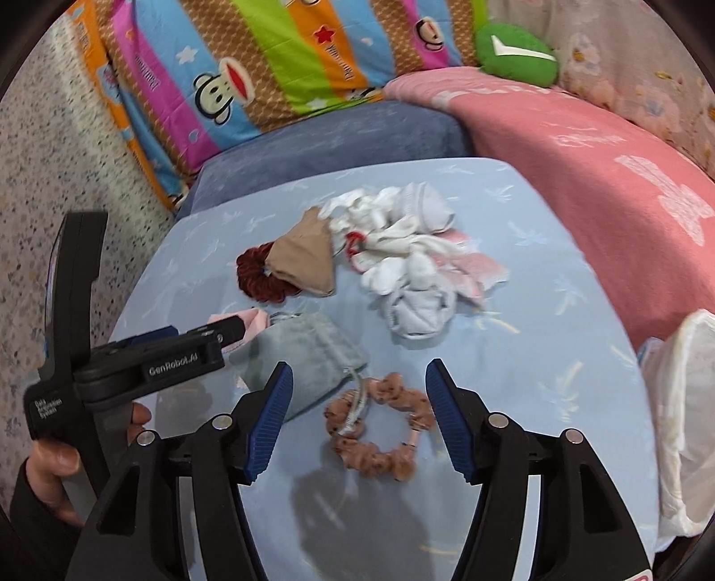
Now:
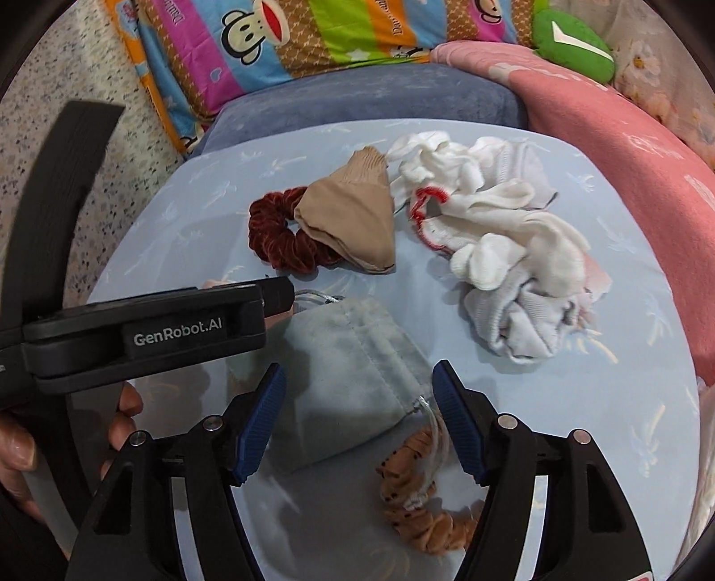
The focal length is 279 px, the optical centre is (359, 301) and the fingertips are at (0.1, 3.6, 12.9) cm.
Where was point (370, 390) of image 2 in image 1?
[317, 367]
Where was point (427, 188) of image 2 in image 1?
[351, 233]
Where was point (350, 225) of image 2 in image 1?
[302, 266]
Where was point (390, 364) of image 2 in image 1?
[329, 349]
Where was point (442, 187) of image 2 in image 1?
[360, 230]
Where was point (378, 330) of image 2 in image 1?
[321, 330]
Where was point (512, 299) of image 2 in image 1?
[397, 297]
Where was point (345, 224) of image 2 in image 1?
[298, 266]
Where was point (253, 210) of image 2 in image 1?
[238, 262]
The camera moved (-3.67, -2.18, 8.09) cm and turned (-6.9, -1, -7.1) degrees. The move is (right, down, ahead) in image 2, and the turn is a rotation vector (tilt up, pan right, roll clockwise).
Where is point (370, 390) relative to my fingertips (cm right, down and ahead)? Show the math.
In image 1: (317, 367)
Lens distortion: small
Without the rotation = (317, 367) rotated by (6.9, 1, 7.1) degrees = (317, 327)
Disparity in y = 327 - 390 = -63 px
Pixels from centre = 327 - 301 = 26 px
Depth = (focal length * move down - pixels from centre * move ahead) / disparity = (279 * (-2.18) - 26 * 8.09) / (-63) = (-608.22 - 210.34) / (-63) = -818.56 / (-63) = 13.0 cm
Right of the camera ≈ 0.5 cm
Down from the camera ≈ 4.3 cm
From the fingertips = (right, down, depth) - fingertips = (0.5, 4.3, 13.0) - (0.1, 3.6, 12.9) = (0.4, 0.7, 0.1) cm
Between the fingers? yes
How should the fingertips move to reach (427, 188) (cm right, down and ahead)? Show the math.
In image 1: (351, 233)
Lens distortion: too large to triangulate
Depth ≈ 16.3 cm
Right of the camera ≈ 4.3 cm
Down from the camera ≈ -7.2 cm
From the fingertips = (right, down, depth) - fingertips = (4.3, -7.2, 16.3) - (0.1, 3.6, 12.9) = (4.2, -10.8, 3.4) cm
Between the fingers? no
